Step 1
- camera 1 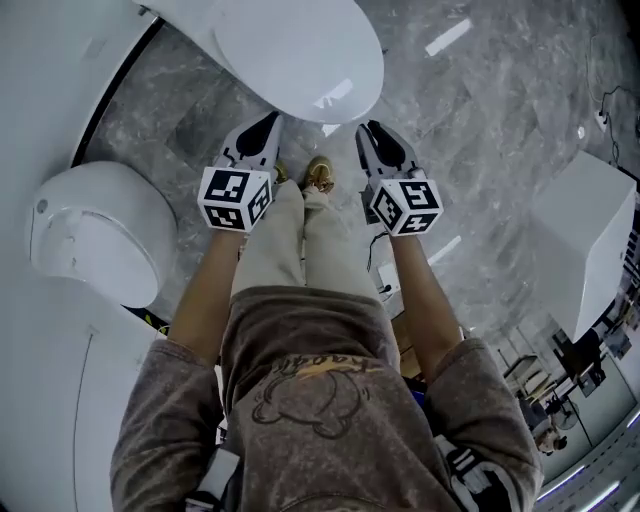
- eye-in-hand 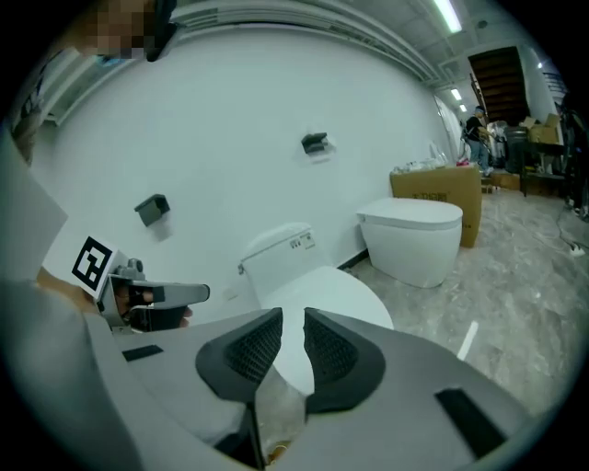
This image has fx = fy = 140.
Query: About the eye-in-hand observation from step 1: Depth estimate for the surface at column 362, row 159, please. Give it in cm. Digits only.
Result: 106.2
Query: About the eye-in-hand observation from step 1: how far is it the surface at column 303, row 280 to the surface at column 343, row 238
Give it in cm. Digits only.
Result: 70.6
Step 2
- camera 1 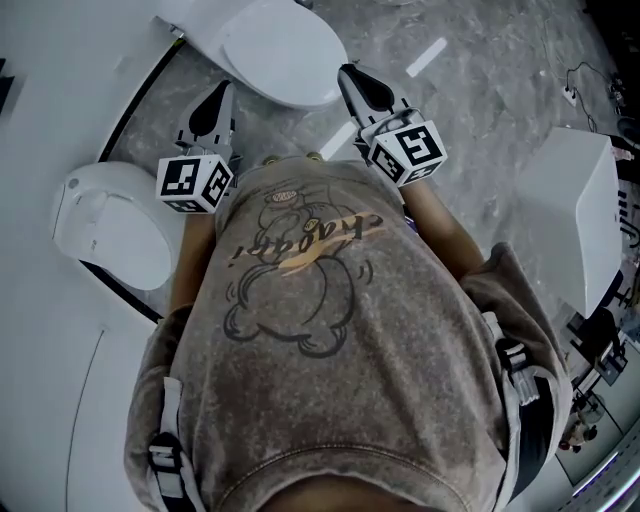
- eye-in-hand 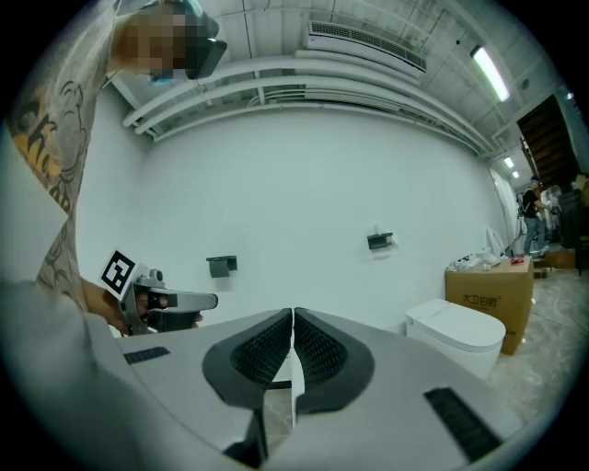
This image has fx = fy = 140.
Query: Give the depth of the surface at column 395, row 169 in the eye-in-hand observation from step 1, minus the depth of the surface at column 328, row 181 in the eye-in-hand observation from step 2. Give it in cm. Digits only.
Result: 17.9
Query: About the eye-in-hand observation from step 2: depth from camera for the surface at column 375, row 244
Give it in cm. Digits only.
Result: 92.4
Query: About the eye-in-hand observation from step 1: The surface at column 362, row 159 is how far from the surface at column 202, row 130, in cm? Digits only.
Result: 124.2
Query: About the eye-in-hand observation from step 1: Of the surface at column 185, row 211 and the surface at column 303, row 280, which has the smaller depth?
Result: surface at column 303, row 280
